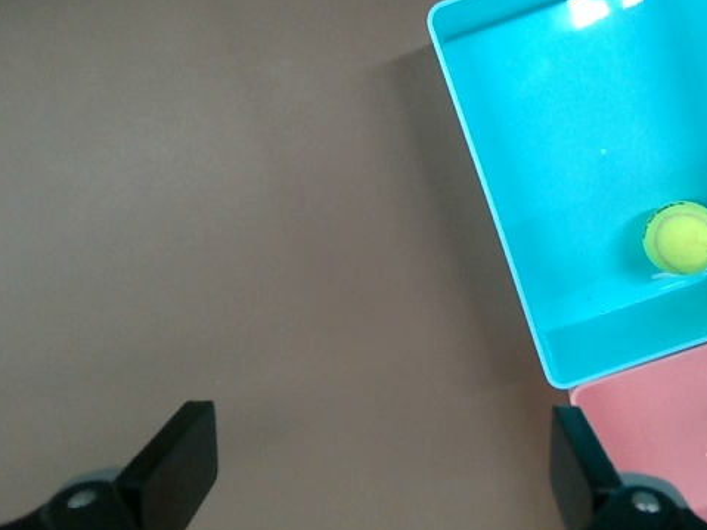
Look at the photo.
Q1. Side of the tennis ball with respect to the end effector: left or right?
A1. Right

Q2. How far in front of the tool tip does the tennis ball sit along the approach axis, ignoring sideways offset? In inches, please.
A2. About 12.8 inches

